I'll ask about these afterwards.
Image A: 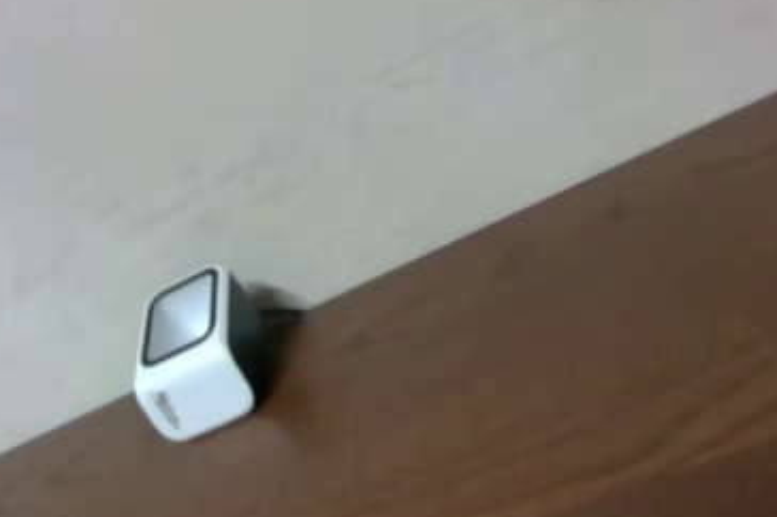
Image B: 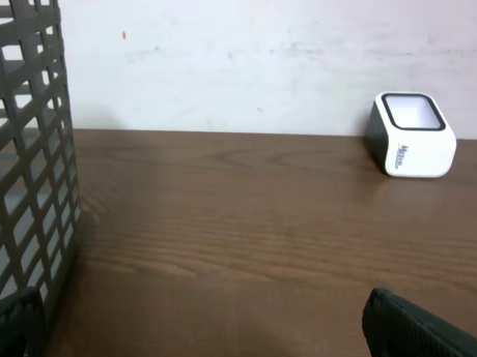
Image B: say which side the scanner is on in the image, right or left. right
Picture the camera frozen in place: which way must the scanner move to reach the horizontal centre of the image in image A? right
